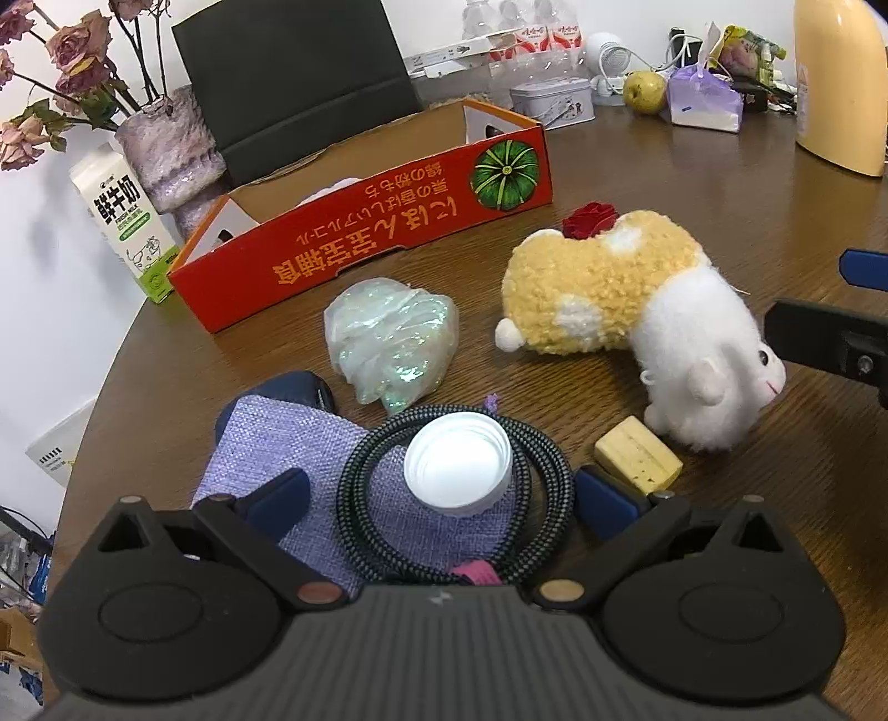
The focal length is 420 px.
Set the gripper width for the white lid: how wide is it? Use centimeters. Just about 3.8 centimetres.
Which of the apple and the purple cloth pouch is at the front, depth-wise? The purple cloth pouch is nearer the lens.
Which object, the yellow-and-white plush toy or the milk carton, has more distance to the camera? Probably the milk carton.
